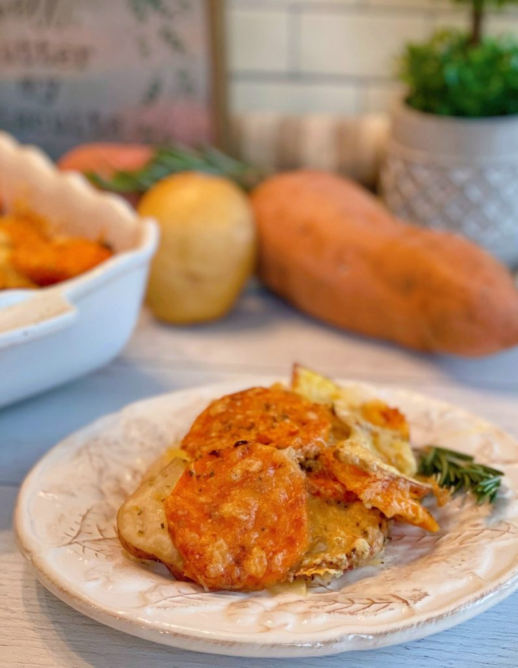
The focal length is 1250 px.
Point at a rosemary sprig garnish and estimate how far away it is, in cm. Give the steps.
Location: (179, 164)
Endpoints: (87, 177), (256, 168)
Size in pixels = sqrt((256 - 87)**2 + (177 - 168)**2) = 169 px
Actual size ~ 11.0 cm
Depth = focal length * actual size / size in pixels = 1250 * 11.0 / 169 = 81.4 cm
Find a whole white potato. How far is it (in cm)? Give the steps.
Location: (198, 246)
Endpoints: (193, 321), (203, 174)
Size in pixels = sqrt((203 - 193)**2 + (321 - 174)**2) = 147 px
Actual size ~ 8.8 cm
Depth = focal length * actual size / size in pixels = 1250 * 8.8 / 147 = 74.8 cm
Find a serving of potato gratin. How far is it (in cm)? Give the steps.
Location: (277, 489)
Endpoints: (119, 531), (411, 451)
Size in pixels = sqrt((411 - 119)**2 + (531 - 451)**2) = 303 px
Actual size ~ 12.7 cm
Depth = focal length * actual size / size in pixels = 1250 * 12.7 / 303 = 52.4 cm
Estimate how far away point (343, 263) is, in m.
0.741
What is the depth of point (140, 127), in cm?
88.8
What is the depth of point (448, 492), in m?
0.554
